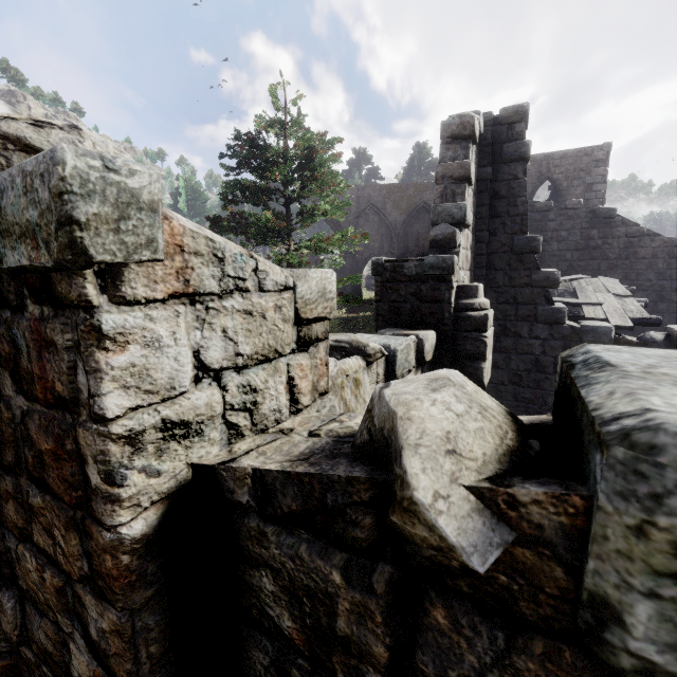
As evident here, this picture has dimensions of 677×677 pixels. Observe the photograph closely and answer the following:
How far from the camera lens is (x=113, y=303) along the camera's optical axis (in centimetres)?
97

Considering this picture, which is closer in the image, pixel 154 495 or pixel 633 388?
pixel 633 388

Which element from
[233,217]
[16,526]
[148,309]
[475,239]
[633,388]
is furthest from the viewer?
[233,217]

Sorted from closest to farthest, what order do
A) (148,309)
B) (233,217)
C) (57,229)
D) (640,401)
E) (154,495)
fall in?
1. (640,401)
2. (57,229)
3. (148,309)
4. (154,495)
5. (233,217)

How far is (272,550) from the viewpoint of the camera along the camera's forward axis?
3.64 ft

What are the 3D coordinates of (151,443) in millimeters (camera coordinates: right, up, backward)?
(-611, -344, -1107)

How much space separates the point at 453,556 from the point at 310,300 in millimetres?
1336

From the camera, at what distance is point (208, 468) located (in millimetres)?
1200

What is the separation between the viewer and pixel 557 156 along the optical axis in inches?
795

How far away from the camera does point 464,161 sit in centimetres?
736

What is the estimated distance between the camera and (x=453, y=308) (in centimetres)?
532

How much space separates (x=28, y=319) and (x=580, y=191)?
25.9 m

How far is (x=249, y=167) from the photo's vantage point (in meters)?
13.3

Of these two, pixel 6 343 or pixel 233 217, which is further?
pixel 233 217

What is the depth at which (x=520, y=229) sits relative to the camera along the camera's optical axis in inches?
361

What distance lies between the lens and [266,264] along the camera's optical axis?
59.6 inches

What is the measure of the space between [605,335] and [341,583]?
10.2 m

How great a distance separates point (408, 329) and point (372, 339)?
1.41 metres

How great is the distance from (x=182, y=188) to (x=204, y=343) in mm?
46556

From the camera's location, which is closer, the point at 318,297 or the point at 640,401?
the point at 640,401

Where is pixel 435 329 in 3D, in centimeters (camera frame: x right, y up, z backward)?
(155, 14, -543)

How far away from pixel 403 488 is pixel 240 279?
100 centimetres

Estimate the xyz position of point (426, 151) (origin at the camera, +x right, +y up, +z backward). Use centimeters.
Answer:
(1267, 2679, -4856)
